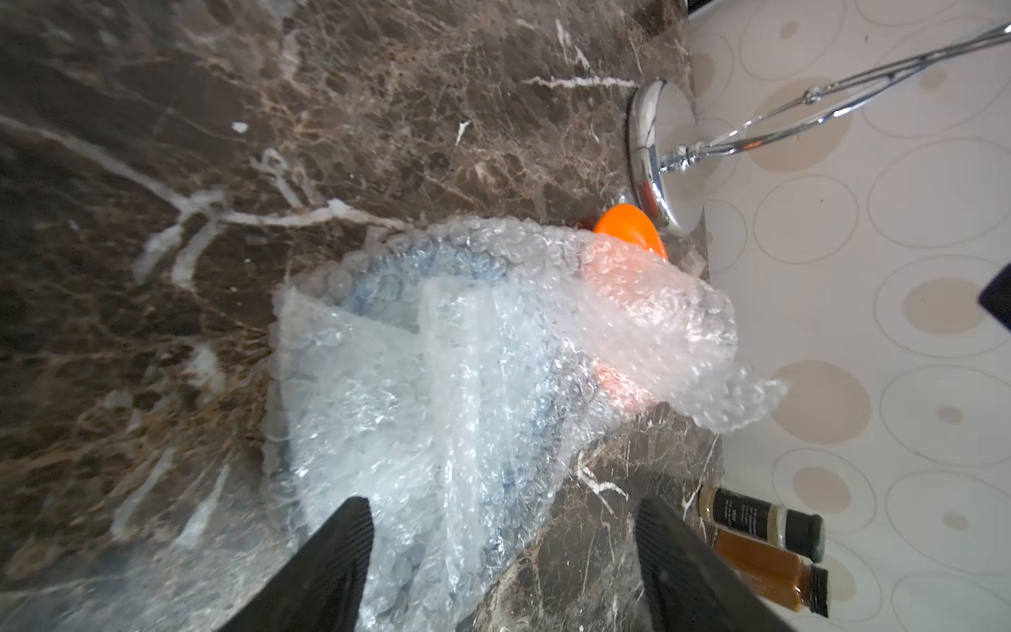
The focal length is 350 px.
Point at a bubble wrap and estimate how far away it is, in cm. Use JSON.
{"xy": [395, 431], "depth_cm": 13.0}
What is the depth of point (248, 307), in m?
0.12
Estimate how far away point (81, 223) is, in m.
0.10
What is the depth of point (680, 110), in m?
0.36
